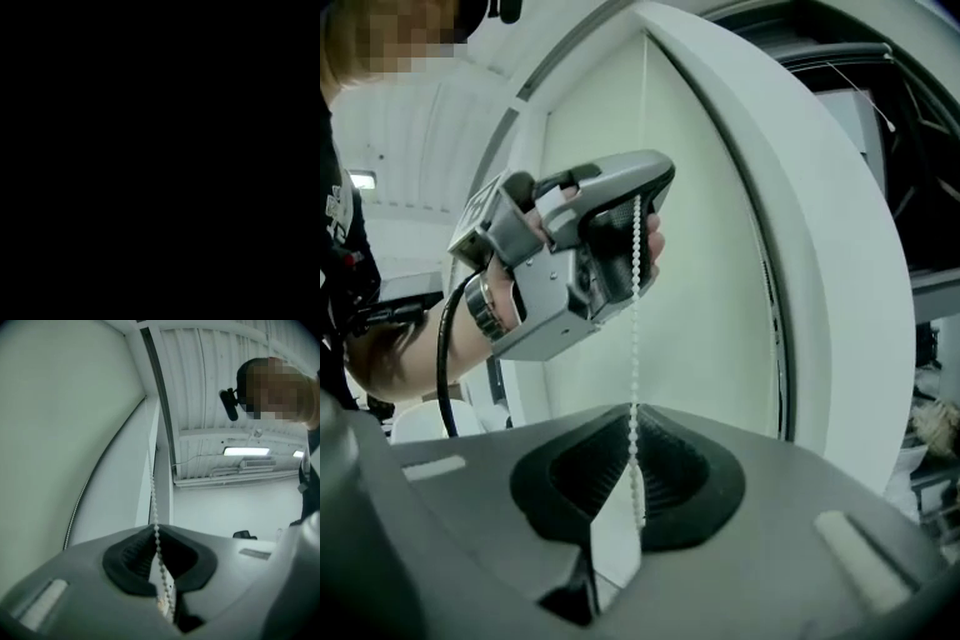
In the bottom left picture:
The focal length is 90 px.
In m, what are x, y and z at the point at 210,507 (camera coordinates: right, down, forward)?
(1.328, 0.718, 2.267)

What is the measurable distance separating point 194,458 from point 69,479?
2.23m

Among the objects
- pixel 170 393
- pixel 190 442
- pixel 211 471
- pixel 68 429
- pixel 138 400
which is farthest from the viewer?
pixel 211 471

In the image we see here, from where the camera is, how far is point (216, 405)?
3.570ft

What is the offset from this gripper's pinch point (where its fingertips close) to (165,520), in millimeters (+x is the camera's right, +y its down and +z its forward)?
(70, 376, 829)

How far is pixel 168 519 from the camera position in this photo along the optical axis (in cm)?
94.5

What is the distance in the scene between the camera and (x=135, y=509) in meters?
0.22

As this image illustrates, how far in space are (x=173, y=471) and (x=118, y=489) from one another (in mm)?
2257

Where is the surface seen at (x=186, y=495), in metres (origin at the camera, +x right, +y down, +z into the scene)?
(0.717, 0.421, 2.548)

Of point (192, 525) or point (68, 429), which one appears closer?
point (68, 429)

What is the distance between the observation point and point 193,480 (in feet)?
7.74

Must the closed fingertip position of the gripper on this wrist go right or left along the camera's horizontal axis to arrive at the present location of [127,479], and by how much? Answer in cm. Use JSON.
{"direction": "left", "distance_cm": 9.4}

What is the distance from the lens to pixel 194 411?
1.22 m

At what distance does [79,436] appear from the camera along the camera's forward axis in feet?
0.62

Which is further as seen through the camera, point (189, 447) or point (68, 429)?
point (189, 447)

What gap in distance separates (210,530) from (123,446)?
8.246ft

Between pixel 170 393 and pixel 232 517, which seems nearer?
pixel 170 393

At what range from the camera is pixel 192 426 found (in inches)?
56.34

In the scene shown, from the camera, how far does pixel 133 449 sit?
13.35 inches

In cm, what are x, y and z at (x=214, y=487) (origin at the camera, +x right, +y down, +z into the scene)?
(154.2, 20.3, 248.4)

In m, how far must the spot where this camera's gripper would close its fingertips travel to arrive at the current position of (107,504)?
0.19

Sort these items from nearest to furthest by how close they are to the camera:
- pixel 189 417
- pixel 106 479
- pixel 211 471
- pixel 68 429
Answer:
pixel 68 429
pixel 106 479
pixel 189 417
pixel 211 471

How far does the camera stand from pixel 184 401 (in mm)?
1099

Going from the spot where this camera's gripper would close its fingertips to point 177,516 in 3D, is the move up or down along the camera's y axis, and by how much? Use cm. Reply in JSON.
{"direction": "down", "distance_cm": 86.1}

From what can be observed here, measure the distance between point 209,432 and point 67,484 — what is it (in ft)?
5.91

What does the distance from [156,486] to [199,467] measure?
163.6 centimetres

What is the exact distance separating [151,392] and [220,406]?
106.3cm
